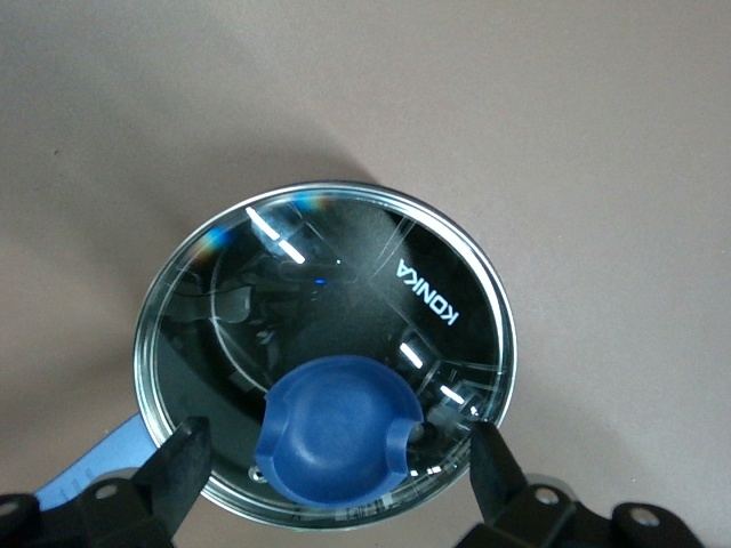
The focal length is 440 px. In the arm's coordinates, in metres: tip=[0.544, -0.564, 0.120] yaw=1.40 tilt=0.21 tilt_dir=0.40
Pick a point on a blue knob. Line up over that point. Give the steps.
Blue knob: at (337, 428)
Going straight down, the gripper lands at: (341, 446)
Error right in the picture ≈ -0.001 m
Error up in the picture ≈ 0.011 m
Picture right, in the arm's axes = (cos(yaw), sin(yaw)) = (cos(1.40), sin(1.40)) = (0.170, 0.985)
Picture up, in the arm's axes = (-sin(yaw), cos(yaw)) = (-0.985, 0.170)
Move = error right × picture right + error up × picture up = -0.001 × (0.170, 0.985) + 0.011 × (-0.985, 0.170) = (-0.011, 0.001) m
Target = tip + move = (0.544, -0.564) + (-0.011, 0.001) = (0.533, -0.563) m
Distance to move = √((-0.011)² + 0.001²) = 0.011 m
Lined up before the move (within 0.02 m)? 0.011 < 0.02, so yes
